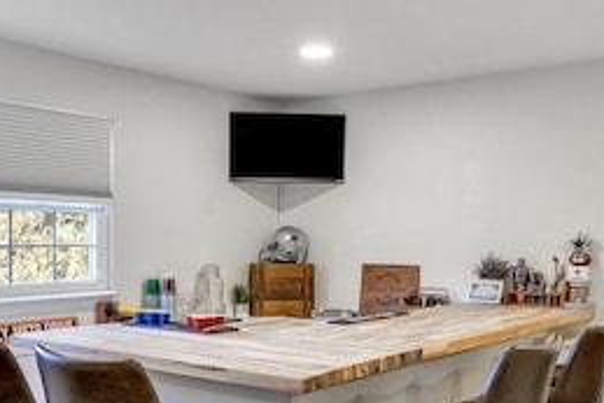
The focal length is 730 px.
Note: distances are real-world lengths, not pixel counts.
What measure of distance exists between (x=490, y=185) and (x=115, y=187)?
2.10 metres

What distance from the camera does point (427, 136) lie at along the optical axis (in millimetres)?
4456

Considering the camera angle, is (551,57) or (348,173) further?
(348,173)

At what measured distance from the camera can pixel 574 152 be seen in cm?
396

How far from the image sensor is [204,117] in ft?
14.9

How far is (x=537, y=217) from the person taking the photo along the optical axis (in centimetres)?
406

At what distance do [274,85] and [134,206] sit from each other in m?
1.16

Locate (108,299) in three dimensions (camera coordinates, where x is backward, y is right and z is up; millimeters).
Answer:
(-3812, -1031, -525)

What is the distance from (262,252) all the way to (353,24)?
207cm

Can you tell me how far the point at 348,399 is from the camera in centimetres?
236

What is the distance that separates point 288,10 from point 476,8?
29.7 inches

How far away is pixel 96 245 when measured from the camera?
389 cm

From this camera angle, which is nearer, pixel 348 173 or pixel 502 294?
pixel 502 294

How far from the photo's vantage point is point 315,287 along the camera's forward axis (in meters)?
4.86

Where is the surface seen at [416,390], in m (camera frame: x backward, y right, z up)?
(-2.79, 0.44, -0.73)

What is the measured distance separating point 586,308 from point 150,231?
2.38m

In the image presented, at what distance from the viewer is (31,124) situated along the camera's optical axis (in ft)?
11.6

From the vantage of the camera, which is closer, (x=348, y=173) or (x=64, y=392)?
(x=64, y=392)

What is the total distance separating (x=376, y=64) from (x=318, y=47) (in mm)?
463

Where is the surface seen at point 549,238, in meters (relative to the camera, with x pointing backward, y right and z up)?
(-4.01, 1.33, -0.21)

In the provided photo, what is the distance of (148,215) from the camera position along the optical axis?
413cm

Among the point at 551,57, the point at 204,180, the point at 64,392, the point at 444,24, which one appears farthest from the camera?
the point at 204,180

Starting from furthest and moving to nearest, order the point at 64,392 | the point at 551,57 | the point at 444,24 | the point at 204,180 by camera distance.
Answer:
the point at 204,180 > the point at 551,57 > the point at 444,24 > the point at 64,392
